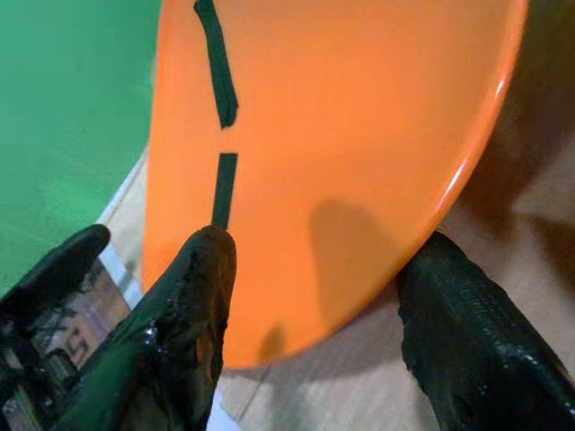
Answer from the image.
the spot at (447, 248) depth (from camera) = 3.0in
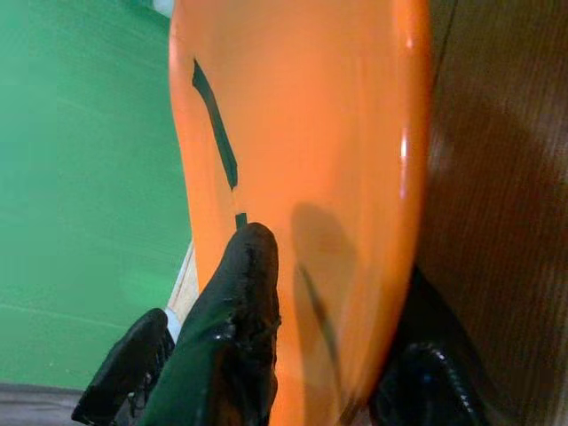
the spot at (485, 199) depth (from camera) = 3.5in
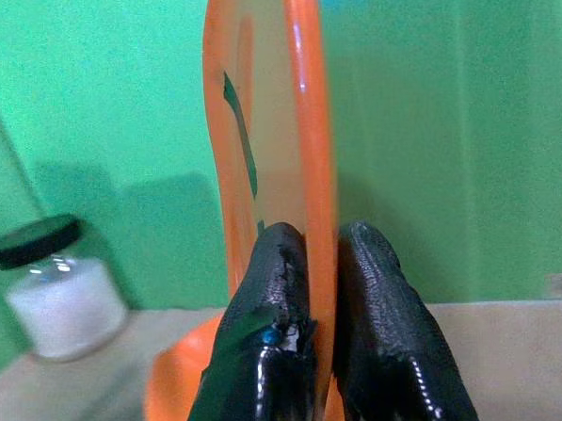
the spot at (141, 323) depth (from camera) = 19.4in
